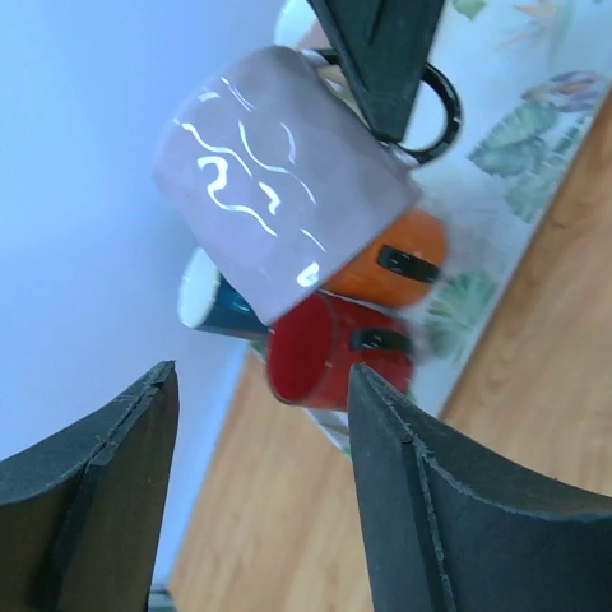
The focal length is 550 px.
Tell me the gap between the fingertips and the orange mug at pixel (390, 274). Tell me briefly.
Approximately 0.267 m.
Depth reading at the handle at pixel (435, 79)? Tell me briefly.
Roughly 0.224 m.
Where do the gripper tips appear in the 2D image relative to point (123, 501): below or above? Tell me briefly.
In the 2D image, the gripper tips are above point (123, 501).
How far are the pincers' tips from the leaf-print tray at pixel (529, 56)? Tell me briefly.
Close to 0.381 m.
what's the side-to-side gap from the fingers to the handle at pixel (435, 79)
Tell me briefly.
0.069 m to the right or so.
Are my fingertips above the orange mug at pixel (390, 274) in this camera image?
No.
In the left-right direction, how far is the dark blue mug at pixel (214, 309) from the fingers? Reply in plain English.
For the dark blue mug at pixel (214, 309): 0.047 m to the left.
